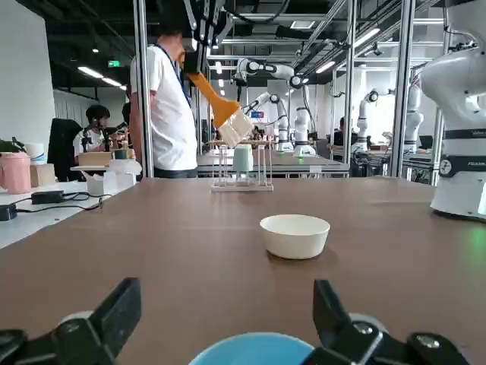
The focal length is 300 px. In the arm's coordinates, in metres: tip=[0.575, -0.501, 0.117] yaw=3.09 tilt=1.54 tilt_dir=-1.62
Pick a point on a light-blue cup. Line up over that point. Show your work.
Light-blue cup: pixel (259, 347)
Spot straight below the gripper: (230, 343)
Gap right in the image: about 0.015 m
Gap up in the image: about -0.001 m
Image right, in the arm's axes = (cos(yaw), sin(yaw)) = (cos(3.09), sin(3.09)) = (-0.999, 0.052)
Image up, in the arm's axes = (-sin(yaw), cos(yaw)) = (-0.052, -0.999)
Move = gap right * image right + gap up * image up = 0.015 * (-0.999, 0.052) + (-0.001) * (-0.052, -0.999) = (-0.015, 0.002) m
Target = tip + move = (0.575, -0.501) + (-0.015, 0.002) = (0.560, -0.499) m
Distance to move = sqrt((-0.015)^2 + 0.002^2) = 0.015 m
Already lined up (within 0.02 m)? 0.015 < 0.02, so yes
